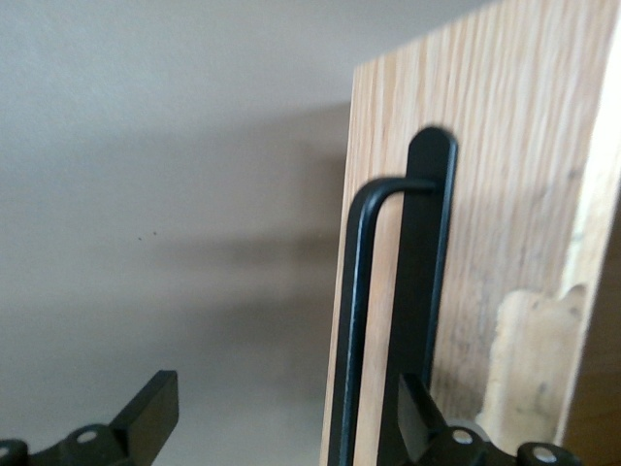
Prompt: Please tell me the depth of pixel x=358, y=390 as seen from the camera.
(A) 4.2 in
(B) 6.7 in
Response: (B)

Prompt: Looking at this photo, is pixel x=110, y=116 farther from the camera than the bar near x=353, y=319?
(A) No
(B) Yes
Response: (B)

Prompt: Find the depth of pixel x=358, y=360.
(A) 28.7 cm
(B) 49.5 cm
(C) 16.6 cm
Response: (C)

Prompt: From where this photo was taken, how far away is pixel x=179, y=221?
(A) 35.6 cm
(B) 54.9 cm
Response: (A)

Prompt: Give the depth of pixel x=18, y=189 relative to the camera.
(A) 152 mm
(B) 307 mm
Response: (B)

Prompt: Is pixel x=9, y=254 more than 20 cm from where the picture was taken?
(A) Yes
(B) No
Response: (A)

